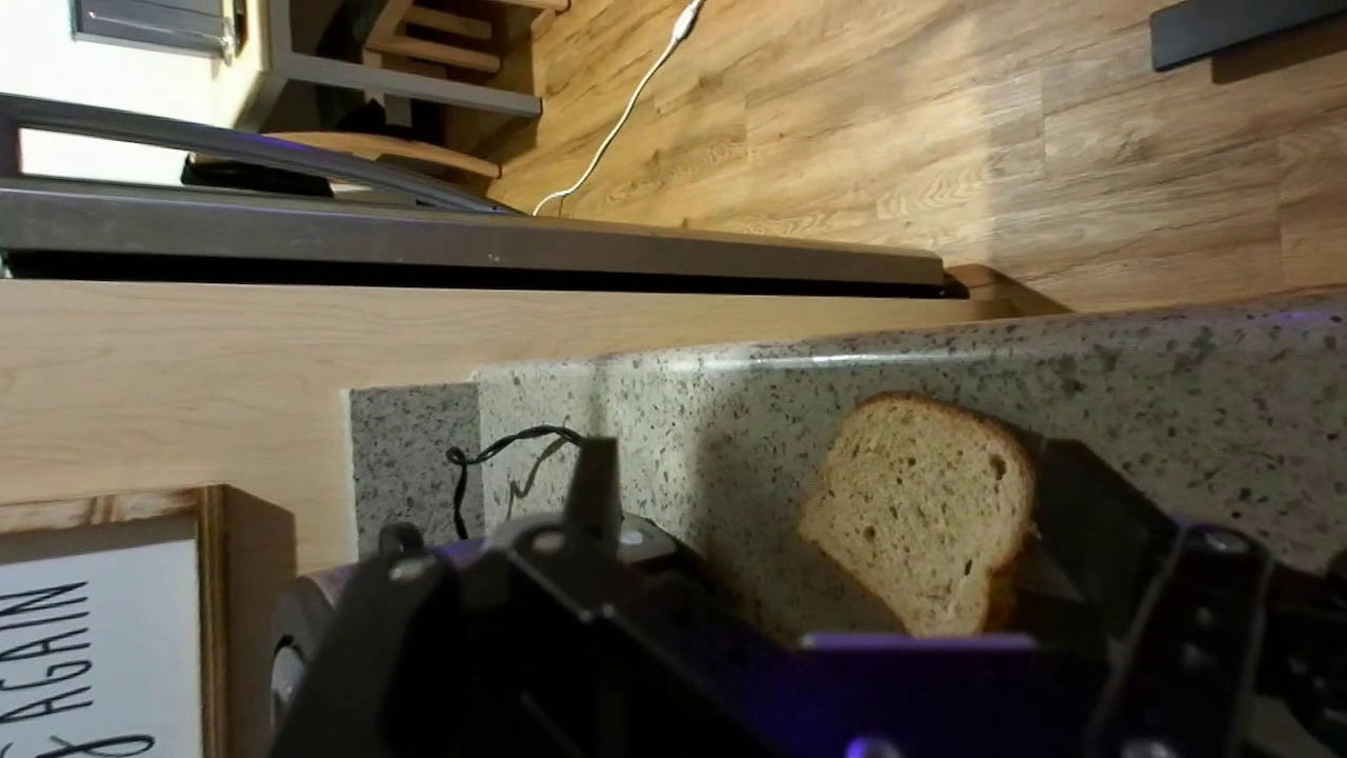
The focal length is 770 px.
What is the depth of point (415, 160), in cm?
253.0
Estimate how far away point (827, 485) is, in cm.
31.1
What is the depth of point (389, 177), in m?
0.711
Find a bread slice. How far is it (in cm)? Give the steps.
Location: (919, 506)
Edge pixels: (889, 609), (956, 407)
Size in pixels = √((956 - 889)² + (609 - 407)²) = 213 px
Real size ≈ 8.0 cm
Distance from the camera = focal length × real size / size in pixels = 770 × 8.0 / 213 = 28.9 cm
